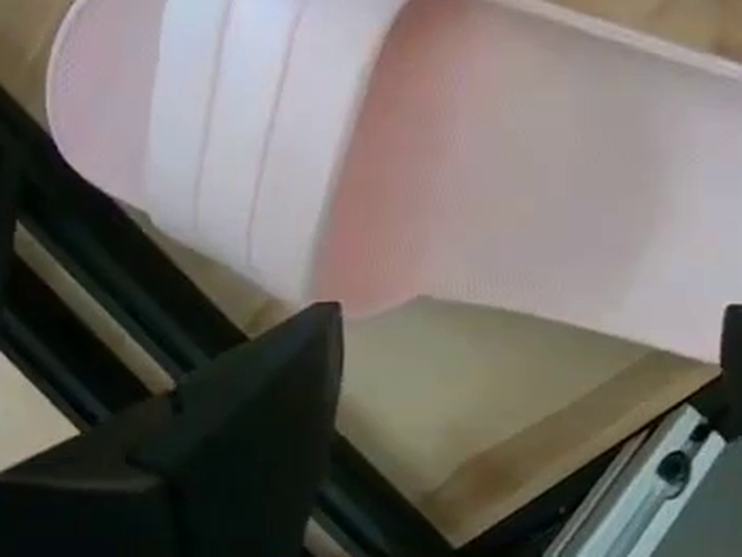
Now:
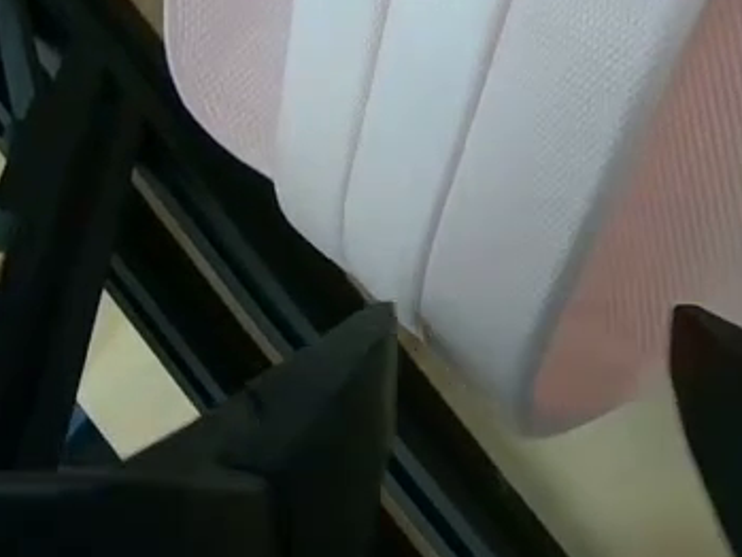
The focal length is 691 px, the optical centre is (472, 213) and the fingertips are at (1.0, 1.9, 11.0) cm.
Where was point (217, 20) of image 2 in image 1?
[91, 94]
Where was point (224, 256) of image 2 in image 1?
[98, 284]
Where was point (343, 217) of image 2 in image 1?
[197, 210]
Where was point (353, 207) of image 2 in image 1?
[204, 202]
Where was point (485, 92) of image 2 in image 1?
[277, 121]
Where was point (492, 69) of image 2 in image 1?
[279, 108]
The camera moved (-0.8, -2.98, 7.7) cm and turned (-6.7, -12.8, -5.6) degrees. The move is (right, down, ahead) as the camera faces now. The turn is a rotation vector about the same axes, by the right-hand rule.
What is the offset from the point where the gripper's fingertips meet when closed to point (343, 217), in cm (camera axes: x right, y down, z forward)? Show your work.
In image 1: (197, 210)
Lens distortion: small
With the camera's turn undone = (197, 210) rotated by (6.7, 12.8, 5.6) degrees = (367, 113)
Parallax in y = 113 - 217 = -104 px
Pixels from centre = 113 - 213 = -100 px
Depth = (focal length * move down - pixels from centre * move ahead) / parallax = (691 * (-2.98) - (-100) * 7.7) / (-104) = (-2059.18 - (-770)) / (-104) = -1289.18 / (-104) = 12.4 cm
Right of the camera = (x - centre x) * depth / focal length = (343 - 472) * 12.4 / 691 = -2.3 cm
Down from the camera = (y - centre y) * depth / focal length = (217 - 213) * 12.4 / 691 = 0.1 cm
From the fingertips = (right, down, depth) - fingertips = (-2.3, 0.1, 12.4) - (1.0, 1.9, 11.0) = (-3.3, -1.8, 1.4) cm
Between the fingers? no
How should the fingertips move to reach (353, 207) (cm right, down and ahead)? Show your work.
In image 1: (204, 202)
Lens distortion: small
With the camera's turn undone = (204, 202) rotated by (6.7, 12.8, 5.6) degrees = (374, 106)
Parallax in y = 106 - 207 = -101 px
Pixels from centre = 106 - 213 = -107 px
Depth = (focal length * move down - pixels from centre * move ahead) / parallax = (691 * (-2.98) - (-107) * 7.7) / (-101) = (-2059.18 - (-823.9)) / (-101) = -1235.28 / (-101) = 12.2 cm
Right of the camera = (x - centre x) * depth / focal length = (353 - 472) * 12.2 / 691 = -2.1 cm
Down from the camera = (y - centre y) * depth / focal length = (207 - 213) * 12.2 / 691 = -0.1 cm
From the fingertips = (right, down, depth) - fingertips = (-2.1, -0.1, 12.2) - (1.0, 1.9, 11.0) = (-3.1, -2.0, 1.2) cm
Between the fingers? no
